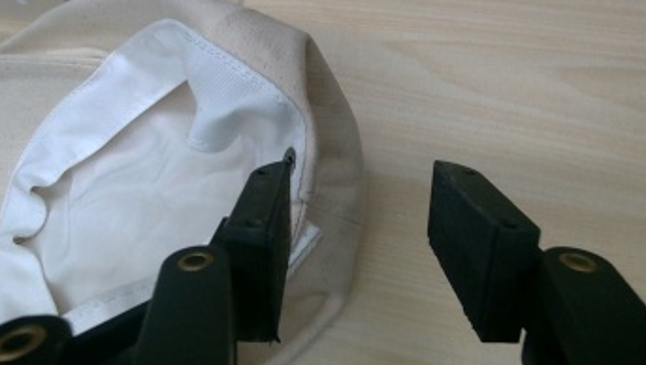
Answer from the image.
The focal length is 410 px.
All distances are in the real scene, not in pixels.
Euclidean distance the point at 347,23 to the point at 505,234: 17.4 centimetres
the point at 490,95 distance from viewpoint: 20.0 centimetres
the point at 0,6 distance from viewpoint: 24.7 centimetres
front-most of the point at 89,341, the point at 347,23: The point at 89,341
the point at 505,234 distance from viewpoint: 7.1 centimetres
estimated depth of the point at 181,189: 21.6 centimetres
